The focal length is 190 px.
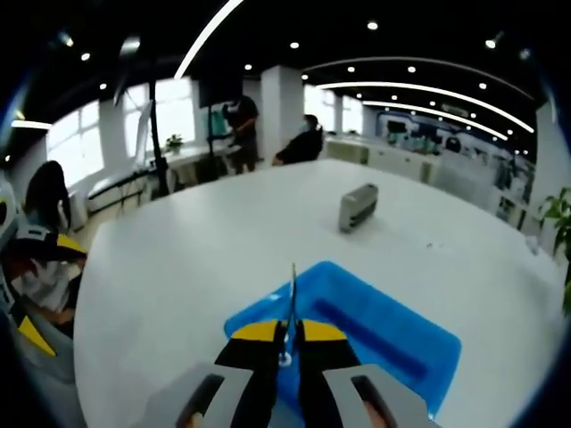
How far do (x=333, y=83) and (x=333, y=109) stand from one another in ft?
3.305

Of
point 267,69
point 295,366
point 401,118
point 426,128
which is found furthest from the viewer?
point 401,118

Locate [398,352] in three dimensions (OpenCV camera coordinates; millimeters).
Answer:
(110, 126, 133)

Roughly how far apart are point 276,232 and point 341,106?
19.894ft

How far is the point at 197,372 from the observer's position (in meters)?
0.047

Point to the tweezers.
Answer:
(293,301)

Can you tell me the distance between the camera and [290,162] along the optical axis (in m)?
1.873

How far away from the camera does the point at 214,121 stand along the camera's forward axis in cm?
135.6

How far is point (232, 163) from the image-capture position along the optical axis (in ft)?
6.828

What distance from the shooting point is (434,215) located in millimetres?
411

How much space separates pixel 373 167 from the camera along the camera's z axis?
2.336 m

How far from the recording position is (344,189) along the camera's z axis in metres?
0.556

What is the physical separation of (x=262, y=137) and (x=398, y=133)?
3521mm

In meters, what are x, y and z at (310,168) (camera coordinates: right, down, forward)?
(0.103, -0.263, 0.818)

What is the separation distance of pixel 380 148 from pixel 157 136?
247.9 cm

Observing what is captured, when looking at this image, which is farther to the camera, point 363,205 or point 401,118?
point 401,118

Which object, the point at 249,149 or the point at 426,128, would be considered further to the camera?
the point at 426,128

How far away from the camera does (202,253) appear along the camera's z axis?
0.940 feet
